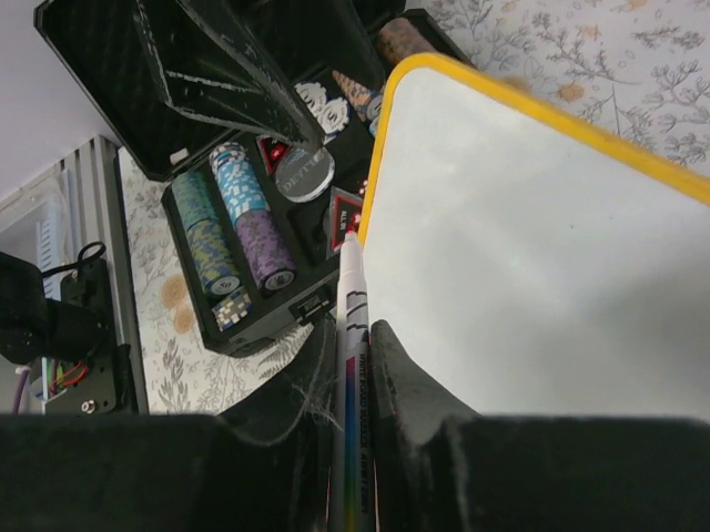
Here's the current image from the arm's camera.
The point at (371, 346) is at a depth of 0.12 meters.
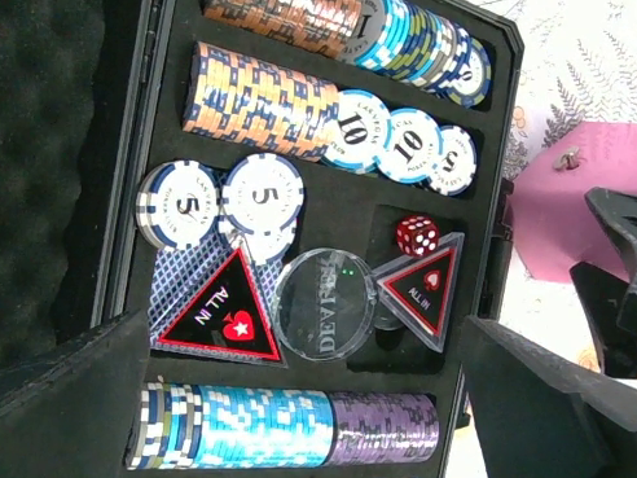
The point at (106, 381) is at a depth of 0.12 meters.
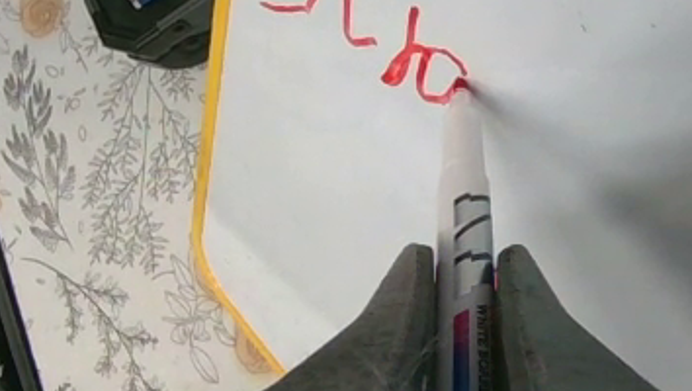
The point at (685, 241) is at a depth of 0.16 meters.
